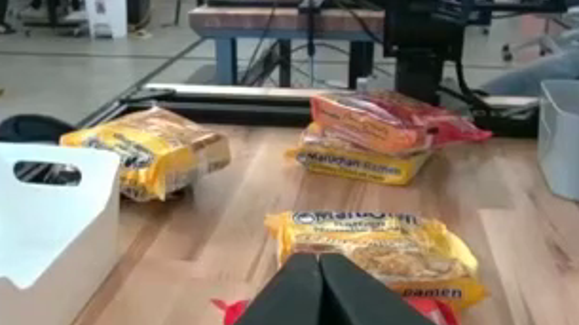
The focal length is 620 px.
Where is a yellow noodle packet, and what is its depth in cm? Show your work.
Location: (325, 152)
Opposite edges: (299, 143), (415, 173)
Size in the image = sqrt((415 - 299)**2 + (173 - 143)**2) = 120 px
Physical size ~ 11.7 cm
Distance = focal length * physical size / size in the image = 620 * 11.7 / 120 = 60.5 cm
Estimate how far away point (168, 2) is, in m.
6.098
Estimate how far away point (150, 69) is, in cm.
472.7
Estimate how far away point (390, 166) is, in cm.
59.7
